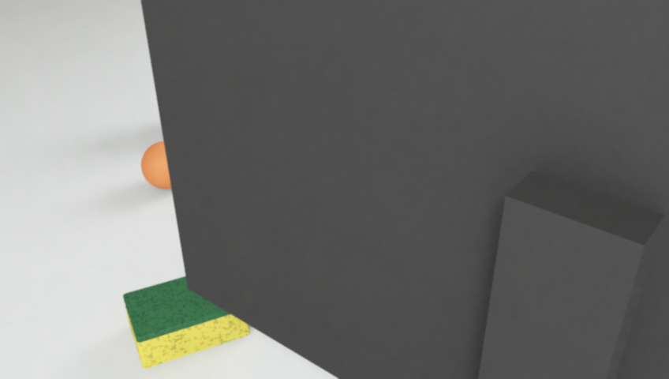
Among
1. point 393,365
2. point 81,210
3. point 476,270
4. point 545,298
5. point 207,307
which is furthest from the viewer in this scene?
point 81,210

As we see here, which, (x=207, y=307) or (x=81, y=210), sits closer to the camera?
(x=207, y=307)

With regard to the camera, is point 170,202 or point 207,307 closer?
point 207,307

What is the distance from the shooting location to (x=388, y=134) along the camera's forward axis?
336 millimetres

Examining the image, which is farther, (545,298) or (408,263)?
(408,263)

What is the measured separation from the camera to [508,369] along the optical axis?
0.316 metres

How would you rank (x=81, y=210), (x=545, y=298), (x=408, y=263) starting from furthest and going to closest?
(x=81, y=210) → (x=408, y=263) → (x=545, y=298)

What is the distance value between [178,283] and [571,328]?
402mm

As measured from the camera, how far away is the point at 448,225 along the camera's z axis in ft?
1.105

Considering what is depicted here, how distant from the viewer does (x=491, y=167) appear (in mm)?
306

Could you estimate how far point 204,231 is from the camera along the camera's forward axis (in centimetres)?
48.5

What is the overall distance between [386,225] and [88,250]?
44.9 centimetres

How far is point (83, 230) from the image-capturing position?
74.0 cm

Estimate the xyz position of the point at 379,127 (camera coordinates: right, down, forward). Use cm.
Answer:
(2.3, -3.1, 33.8)

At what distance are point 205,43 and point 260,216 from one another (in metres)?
0.113

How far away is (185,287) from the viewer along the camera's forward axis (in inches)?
23.63

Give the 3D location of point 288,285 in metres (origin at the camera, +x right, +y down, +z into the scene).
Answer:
(-0.030, 0.063, 0.448)

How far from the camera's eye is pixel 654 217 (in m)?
0.261

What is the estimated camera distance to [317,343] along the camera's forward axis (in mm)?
455

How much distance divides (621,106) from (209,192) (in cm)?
28.2

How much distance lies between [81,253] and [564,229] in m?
0.567

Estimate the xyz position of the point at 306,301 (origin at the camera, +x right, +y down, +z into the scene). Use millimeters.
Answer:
(-18, 73, 442)

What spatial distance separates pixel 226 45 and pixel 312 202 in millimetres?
102
